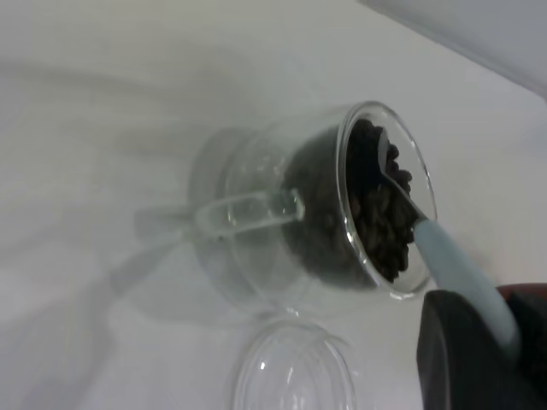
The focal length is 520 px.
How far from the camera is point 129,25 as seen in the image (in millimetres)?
241

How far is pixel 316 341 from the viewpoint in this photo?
0.966 ft

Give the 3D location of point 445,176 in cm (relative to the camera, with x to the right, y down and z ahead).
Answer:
(15.0, -3.2, 47.5)

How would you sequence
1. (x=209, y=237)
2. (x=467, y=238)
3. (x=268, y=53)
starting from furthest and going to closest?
(x=467, y=238) > (x=268, y=53) > (x=209, y=237)

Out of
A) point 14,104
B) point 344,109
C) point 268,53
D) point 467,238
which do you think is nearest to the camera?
point 14,104

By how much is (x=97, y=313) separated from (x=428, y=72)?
1.301ft

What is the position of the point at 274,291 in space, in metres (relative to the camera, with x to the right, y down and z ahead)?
(-0.002, 0.043, 0.277)

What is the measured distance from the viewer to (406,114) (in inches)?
17.36

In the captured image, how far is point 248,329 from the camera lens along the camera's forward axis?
25.8 cm

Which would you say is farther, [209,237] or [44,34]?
[209,237]

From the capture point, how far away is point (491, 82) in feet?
2.067

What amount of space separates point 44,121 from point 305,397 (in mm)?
185

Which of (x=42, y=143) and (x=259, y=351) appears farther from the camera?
(x=259, y=351)

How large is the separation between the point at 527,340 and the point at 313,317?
0.191m

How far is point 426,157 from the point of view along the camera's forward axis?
1.483 ft

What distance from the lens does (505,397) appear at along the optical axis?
0.273 ft

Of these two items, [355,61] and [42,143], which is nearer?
[42,143]

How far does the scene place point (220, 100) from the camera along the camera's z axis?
0.277 metres

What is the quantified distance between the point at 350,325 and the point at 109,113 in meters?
0.188

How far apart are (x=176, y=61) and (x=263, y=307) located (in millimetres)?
131

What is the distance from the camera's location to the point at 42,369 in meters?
0.184

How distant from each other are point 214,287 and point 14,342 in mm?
92

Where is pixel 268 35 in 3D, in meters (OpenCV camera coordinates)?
(-0.006, -0.107, 0.320)
